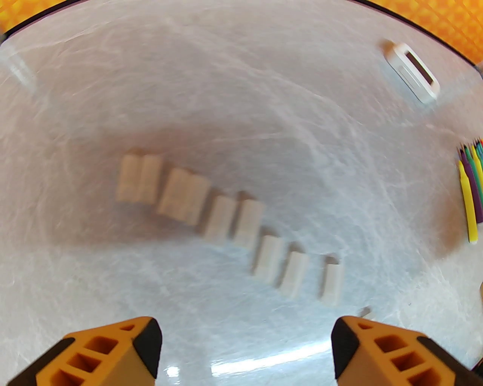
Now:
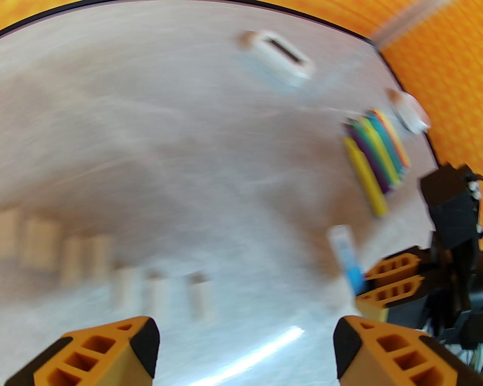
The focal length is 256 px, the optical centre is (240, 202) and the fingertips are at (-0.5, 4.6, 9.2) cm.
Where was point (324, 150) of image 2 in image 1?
[442, 170]
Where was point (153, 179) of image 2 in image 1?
[309, 160]
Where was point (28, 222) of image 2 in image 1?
[172, 172]
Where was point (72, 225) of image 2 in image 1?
[223, 185]
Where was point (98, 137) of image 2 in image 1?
[258, 107]
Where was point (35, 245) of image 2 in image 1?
[175, 196]
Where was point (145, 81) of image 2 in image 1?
[304, 66]
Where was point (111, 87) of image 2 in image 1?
[272, 63]
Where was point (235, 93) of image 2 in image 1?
[379, 97]
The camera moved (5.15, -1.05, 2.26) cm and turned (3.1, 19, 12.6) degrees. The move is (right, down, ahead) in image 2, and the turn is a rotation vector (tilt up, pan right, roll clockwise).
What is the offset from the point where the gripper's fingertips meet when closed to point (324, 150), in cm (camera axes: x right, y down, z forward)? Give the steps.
In image 1: (442, 170)
Lens distortion: too large to triangulate
Estimated depth ≈ 29.7 cm
Right of the camera ≈ 10.4 cm
Down from the camera ≈ -6.4 cm
From the fingertips = (right, down, depth) - fingertips = (10.4, -6.4, 29.7) - (-0.5, 4.6, 9.2) = (10.9, -11.0, 20.5) cm
Between the fingers? no
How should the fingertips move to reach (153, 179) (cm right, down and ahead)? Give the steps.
In image 1: (309, 160)
Lens distortion: too large to triangulate
Estimated depth ≈ 20.1 cm
Right of the camera ≈ -7.2 cm
Down from the camera ≈ -1.9 cm
From the fingertips = (right, down, depth) - fingertips = (-7.2, -1.9, 20.1) - (-0.5, 4.6, 9.2) = (-6.7, -6.5, 10.9) cm
Between the fingers? no
